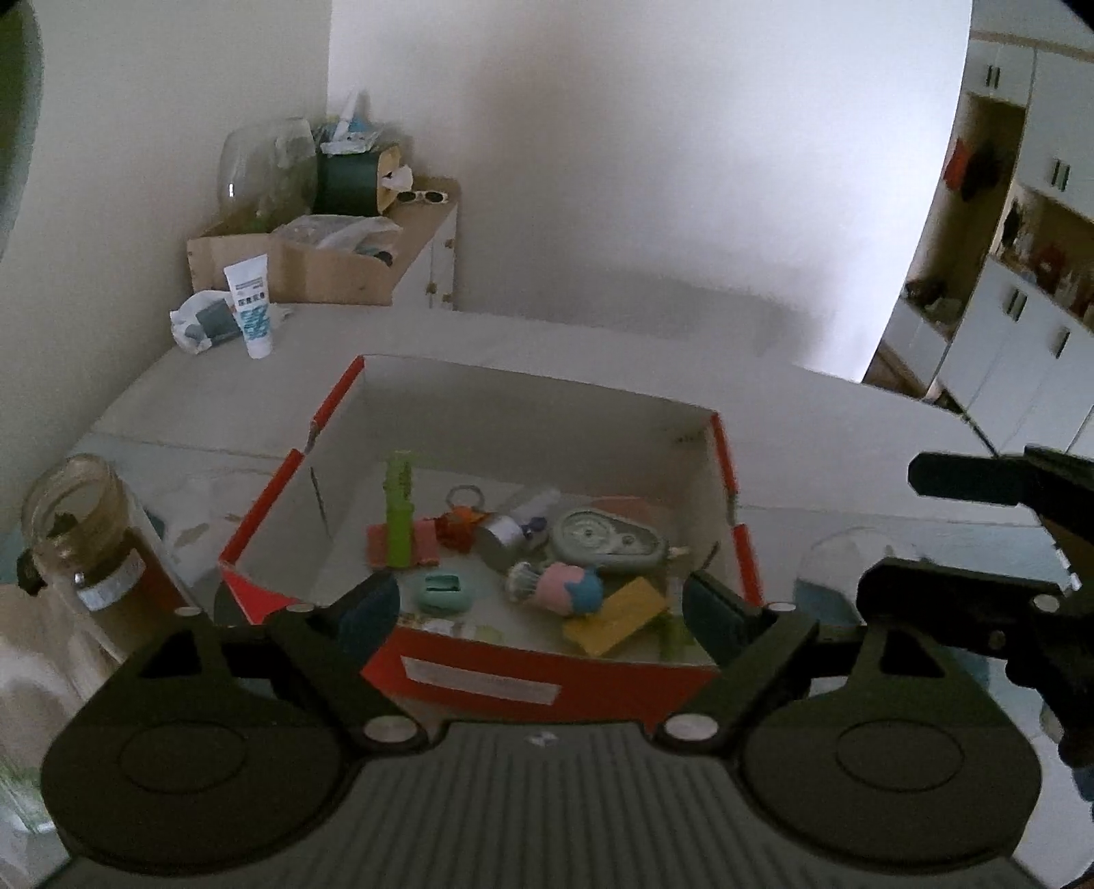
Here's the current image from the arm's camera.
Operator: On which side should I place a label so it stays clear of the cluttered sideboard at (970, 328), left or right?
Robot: left
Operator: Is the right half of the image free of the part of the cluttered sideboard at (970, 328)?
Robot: no
